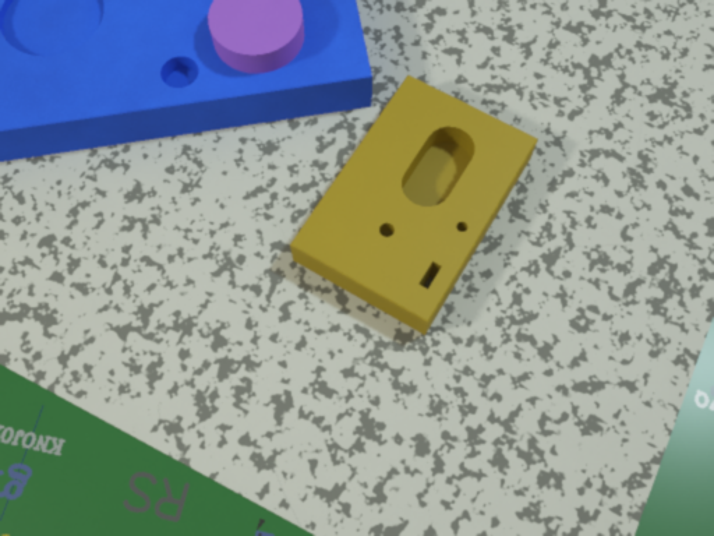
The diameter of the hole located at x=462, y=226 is 0.4 centimeters.
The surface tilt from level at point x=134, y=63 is 0 degrees.
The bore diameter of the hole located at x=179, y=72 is 1.6 centimeters.
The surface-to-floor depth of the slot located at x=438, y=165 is 1.2 centimeters.
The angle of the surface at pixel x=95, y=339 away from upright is 90 degrees.
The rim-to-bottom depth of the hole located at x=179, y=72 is 0.8 centimeters.
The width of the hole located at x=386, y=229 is 0.6 centimeters.
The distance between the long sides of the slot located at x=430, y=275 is 0.4 centimeters.
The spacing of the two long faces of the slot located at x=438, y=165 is 2.0 centimeters.
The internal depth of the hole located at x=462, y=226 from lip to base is 0.8 centimeters.
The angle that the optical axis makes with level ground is 68 degrees.
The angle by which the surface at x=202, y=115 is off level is 90 degrees.
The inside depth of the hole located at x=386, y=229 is 0.7 centimeters.
